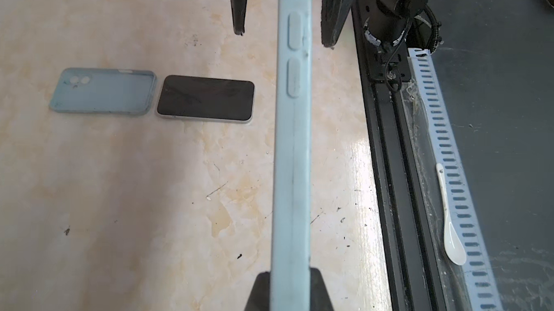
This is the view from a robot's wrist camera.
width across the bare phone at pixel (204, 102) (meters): 0.067
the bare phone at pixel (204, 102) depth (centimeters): 43.4
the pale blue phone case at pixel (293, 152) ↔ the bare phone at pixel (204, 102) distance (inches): 15.0
